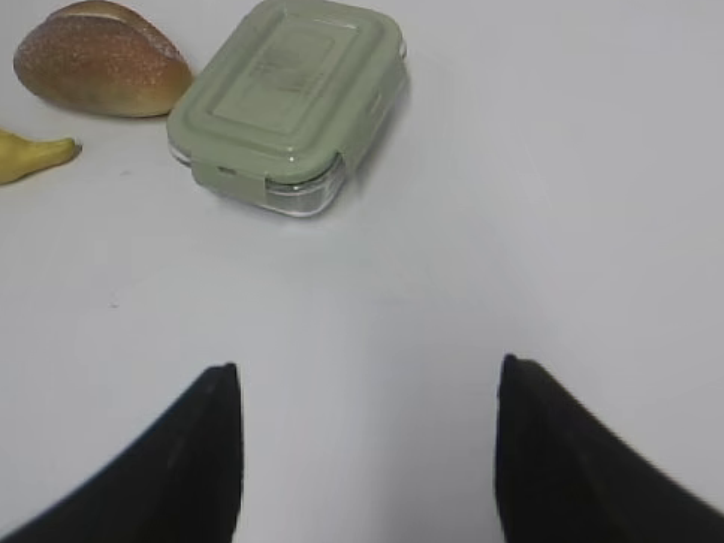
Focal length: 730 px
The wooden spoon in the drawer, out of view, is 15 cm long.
Prompt: Let me check the distance from pixel <380, 422> to the lunch box at <289, 100>. (Unit: centimetres)
Response: 18.2 cm

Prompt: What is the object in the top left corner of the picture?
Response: It is a brown bread roll.

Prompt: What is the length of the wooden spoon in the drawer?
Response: 15 cm

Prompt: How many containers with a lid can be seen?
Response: There is one container with a lid.

Prompt: How much deeper does pixel <144, 280> sit in the image than pixel <448, 403>? (Unit: centimetres)
Response: 5.8 cm

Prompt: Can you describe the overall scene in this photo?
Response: A pale, mostly empty surface has a few things near its top left: a brown bread roll, part of a yellow banana and a clear container with a green lid. Two dark gripper fingers reach in from the bottom edge.

